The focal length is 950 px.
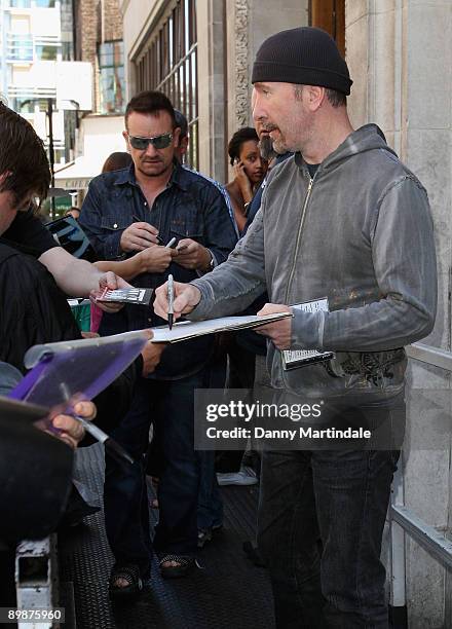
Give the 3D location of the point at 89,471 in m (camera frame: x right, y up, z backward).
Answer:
(-0.87, -1.00, -6.04)

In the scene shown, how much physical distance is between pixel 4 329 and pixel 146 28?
16.3 meters

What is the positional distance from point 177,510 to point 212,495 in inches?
23.5

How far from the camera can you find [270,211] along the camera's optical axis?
3.00 meters

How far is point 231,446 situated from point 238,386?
38 cm

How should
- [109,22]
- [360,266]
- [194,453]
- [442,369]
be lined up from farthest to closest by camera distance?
[109,22] > [194,453] > [442,369] > [360,266]

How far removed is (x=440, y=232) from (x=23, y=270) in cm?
212

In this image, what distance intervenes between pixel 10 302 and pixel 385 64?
2.33 metres

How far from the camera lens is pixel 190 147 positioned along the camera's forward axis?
39.6 feet

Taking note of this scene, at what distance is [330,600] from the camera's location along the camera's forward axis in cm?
272

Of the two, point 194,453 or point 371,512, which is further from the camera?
point 194,453

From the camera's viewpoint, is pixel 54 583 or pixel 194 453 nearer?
pixel 54 583

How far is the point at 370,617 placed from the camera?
2.69m

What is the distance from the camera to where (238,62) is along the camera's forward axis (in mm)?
8461

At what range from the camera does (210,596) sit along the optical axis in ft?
13.9

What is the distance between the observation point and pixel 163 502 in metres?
4.42

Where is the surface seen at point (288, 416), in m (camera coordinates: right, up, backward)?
(0.18, -0.30, -2.82)

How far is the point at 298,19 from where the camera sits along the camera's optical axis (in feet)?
26.6

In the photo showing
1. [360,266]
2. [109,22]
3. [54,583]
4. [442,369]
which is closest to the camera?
[54,583]

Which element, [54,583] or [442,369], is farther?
[442,369]

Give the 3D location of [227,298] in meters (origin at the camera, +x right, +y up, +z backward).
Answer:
(0.00, 0.05, -3.06)

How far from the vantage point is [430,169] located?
13.0 ft

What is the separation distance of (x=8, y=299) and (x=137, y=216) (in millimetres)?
2131
